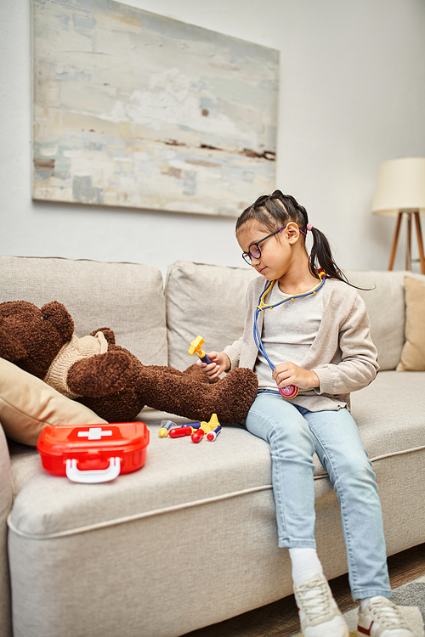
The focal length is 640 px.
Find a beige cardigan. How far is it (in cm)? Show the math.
Position in the image: (327, 350)
Edges: (246, 321), (376, 363)
Size in the image = √((376 - 246)² + (363 - 321)²) = 137 px
Physical size ≈ 34.7 cm
Distance = focal length × physical size / size in the image = 640 × 34.7 / 137 = 162.1 cm
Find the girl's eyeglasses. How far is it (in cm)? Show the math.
Position in the image: (257, 248)
Edges: (244, 259), (286, 226)
Size in the image = √((286 - 244)² + (259 - 226)²) = 53 px
Physical size ≈ 13.7 cm
Distance = focal length × physical size / size in the image = 640 × 13.7 / 53 = 165.4 cm
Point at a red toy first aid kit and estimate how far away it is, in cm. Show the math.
Position in the image: (93, 450)
Edges: (40, 453), (146, 447)
Size in the image = √((146 - 40)² + (453 - 447)²) = 106 px
Physical size ≈ 21.0 cm
Distance = focal length × physical size / size in the image = 640 × 21.0 / 106 = 126.8 cm
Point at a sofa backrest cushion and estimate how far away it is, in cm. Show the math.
Position in the image: (224, 309)
Edges: (166, 304), (403, 312)
Size in the image = √((403 - 166)² + (312 - 304)²) = 237 px
Physical size ≈ 76.4 cm
Distance = focal length × physical size / size in the image = 640 × 76.4 / 237 = 206.3 cm
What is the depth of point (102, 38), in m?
2.18
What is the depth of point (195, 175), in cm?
242.6
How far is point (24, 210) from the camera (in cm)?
213.1
